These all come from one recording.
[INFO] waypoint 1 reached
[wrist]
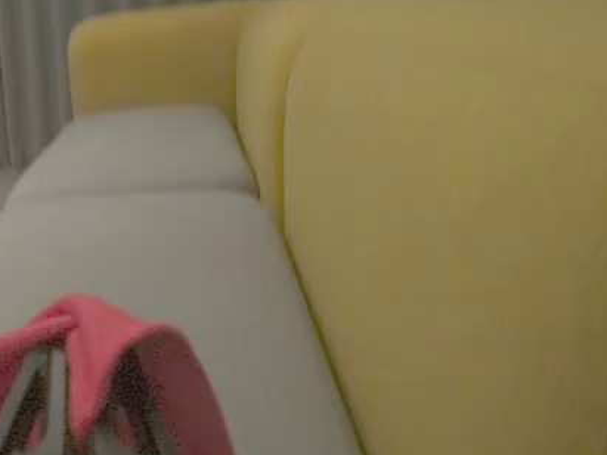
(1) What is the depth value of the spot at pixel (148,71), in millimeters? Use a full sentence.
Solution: The scene depth at the spot at pixel (148,71) is 2641 mm.
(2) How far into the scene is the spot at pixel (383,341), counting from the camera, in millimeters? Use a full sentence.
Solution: From where the picture was taken, the spot at pixel (383,341) is about 674 mm away.
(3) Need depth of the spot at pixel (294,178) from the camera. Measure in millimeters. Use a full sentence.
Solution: The camera's distance to the spot at pixel (294,178) comes out to 1275 mm.
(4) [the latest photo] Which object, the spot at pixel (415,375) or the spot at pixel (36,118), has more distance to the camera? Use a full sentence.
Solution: Comparing the spot at pixel (415,375) with the spot at pixel (36,118), the object at greater depth is the spot at pixel (36,118).
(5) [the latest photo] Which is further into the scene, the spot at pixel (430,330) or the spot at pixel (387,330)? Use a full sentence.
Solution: Between the spot at pixel (430,330) and the spot at pixel (387,330), the one lying at greater depth is the spot at pixel (387,330).
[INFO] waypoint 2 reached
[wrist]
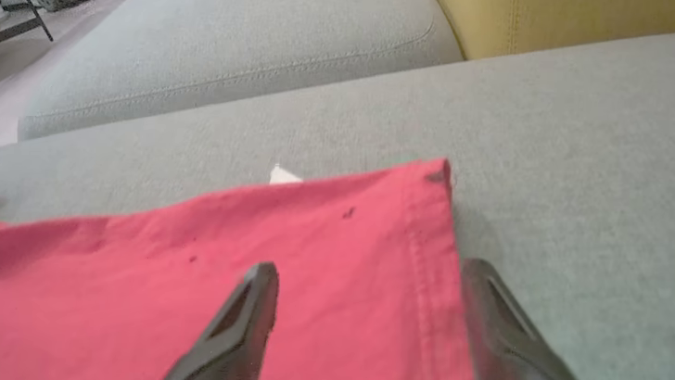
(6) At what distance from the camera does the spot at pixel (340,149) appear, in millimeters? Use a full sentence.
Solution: The estimated depth of the spot at pixel (340,149) from the camera is 262 mm.
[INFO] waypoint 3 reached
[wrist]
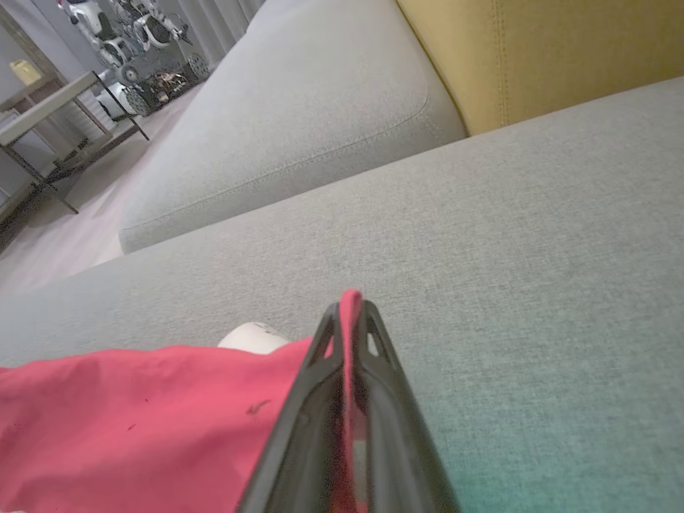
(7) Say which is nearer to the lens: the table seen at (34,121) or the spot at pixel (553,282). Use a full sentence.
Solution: Comparing the table seen at (34,121) and the spot at pixel (553,282), the smaller distance from the camera belongs to the spot at pixel (553,282).
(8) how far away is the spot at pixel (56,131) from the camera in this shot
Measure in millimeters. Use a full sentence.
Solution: The photo places the spot at pixel (56,131) at a depth of 2563 mm.
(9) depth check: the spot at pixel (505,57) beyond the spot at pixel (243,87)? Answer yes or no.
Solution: No
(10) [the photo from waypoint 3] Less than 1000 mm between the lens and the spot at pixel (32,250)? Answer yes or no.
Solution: No
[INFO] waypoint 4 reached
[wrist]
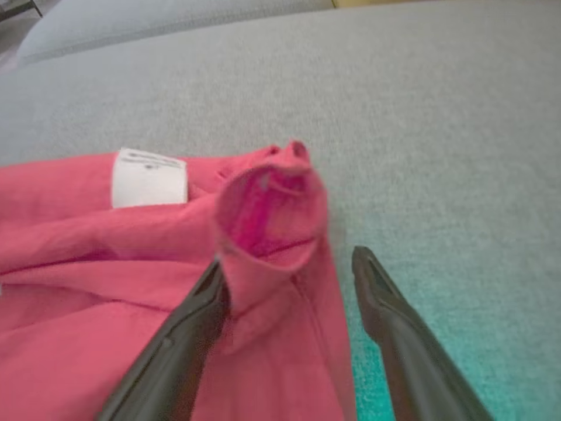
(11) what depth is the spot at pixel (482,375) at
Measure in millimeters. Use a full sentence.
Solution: The distance from the camera to the spot at pixel (482,375) is 84 mm.
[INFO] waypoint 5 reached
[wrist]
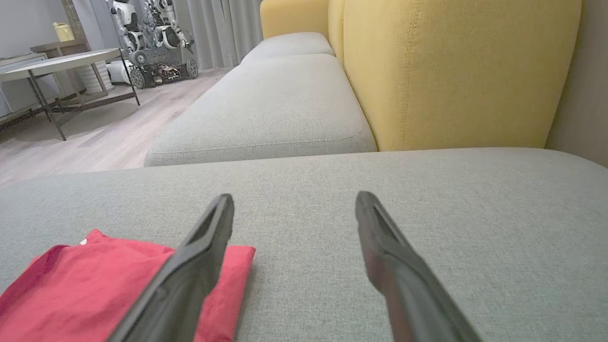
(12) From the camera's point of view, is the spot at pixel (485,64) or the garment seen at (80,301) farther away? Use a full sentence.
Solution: Out of the garment seen at (80,301) and the spot at pixel (485,64), the one further from the camera is the spot at pixel (485,64).
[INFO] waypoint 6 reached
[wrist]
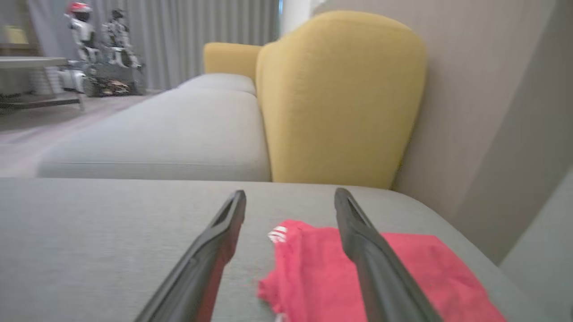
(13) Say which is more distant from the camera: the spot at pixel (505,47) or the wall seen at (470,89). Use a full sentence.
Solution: Of the spot at pixel (505,47) and the wall seen at (470,89), the one with the larger depth is the wall seen at (470,89).
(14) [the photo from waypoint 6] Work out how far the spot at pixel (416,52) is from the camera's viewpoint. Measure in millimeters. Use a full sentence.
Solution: The camera's distance to the spot at pixel (416,52) comes out to 430 mm.
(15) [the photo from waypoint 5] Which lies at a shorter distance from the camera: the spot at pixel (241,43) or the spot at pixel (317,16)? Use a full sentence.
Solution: Of the spot at pixel (241,43) and the spot at pixel (317,16), the camera is closer to the spot at pixel (317,16).
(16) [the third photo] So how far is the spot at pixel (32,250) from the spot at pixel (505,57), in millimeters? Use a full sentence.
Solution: The actual distance between the spot at pixel (32,250) and the spot at pixel (505,57) is close to 2236 mm.
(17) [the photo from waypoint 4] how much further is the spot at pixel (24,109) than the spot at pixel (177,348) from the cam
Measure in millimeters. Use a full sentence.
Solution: The camera's distance to the spot at pixel (24,109) is greater than its distance to the spot at pixel (177,348) by 153 mm.
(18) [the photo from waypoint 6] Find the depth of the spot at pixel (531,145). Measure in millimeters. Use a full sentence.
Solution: Measured from the camera, the spot at pixel (531,145) is 365 mm away.
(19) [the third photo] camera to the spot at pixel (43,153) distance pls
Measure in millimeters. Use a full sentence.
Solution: As far as I can tell, the spot at pixel (43,153) is 2397 mm from the camera.
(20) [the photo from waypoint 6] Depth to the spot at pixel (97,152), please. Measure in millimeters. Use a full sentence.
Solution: In camera coordinates, the spot at pixel (97,152) has a depth of 508 mm.
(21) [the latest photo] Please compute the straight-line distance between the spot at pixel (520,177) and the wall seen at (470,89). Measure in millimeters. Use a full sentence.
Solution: Measured in 3D, the distance from the spot at pixel (520,177) to the wall seen at (470,89) is 193 mm.
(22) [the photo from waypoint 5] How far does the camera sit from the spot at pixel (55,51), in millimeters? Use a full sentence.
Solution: The spot at pixel (55,51) appears at a camera distance of 2435 mm.
